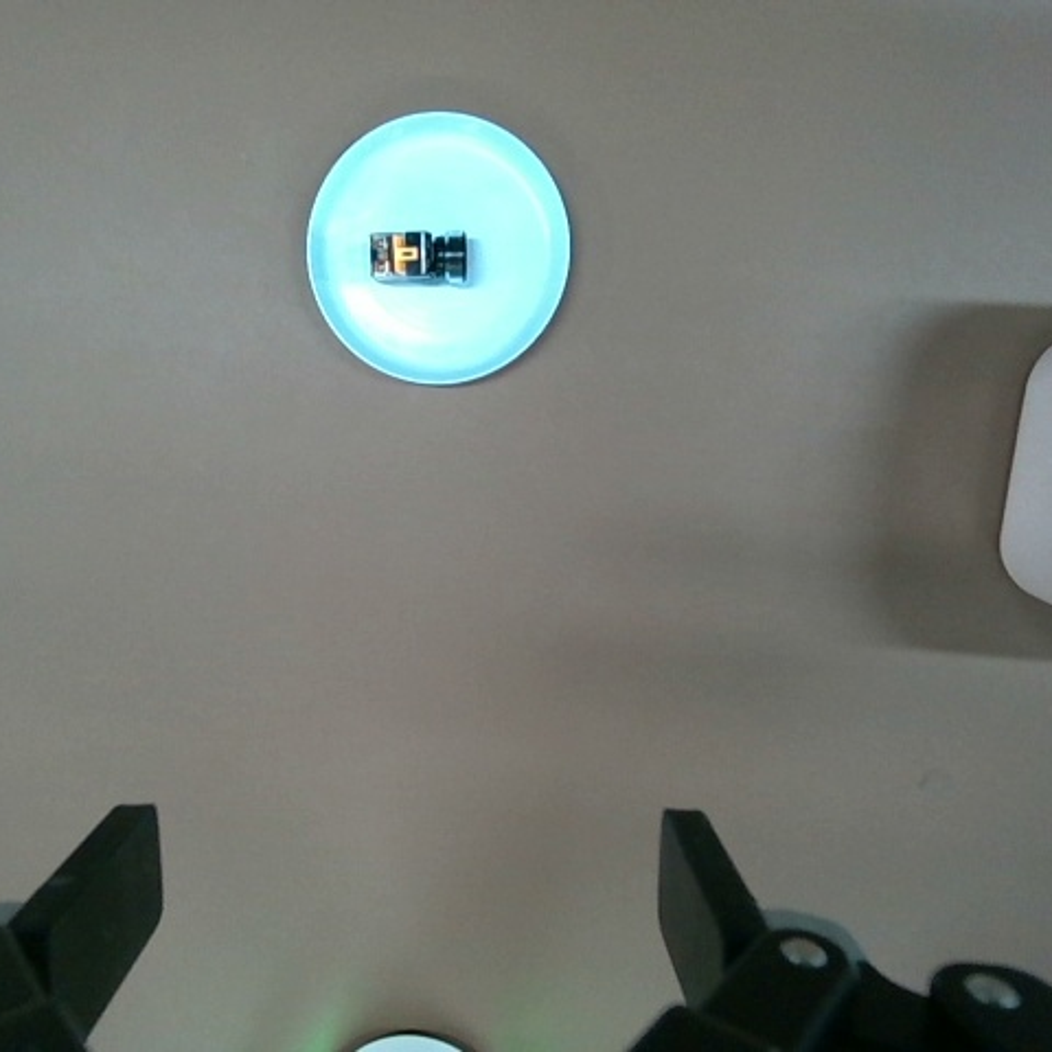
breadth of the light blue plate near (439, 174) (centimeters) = 18.5
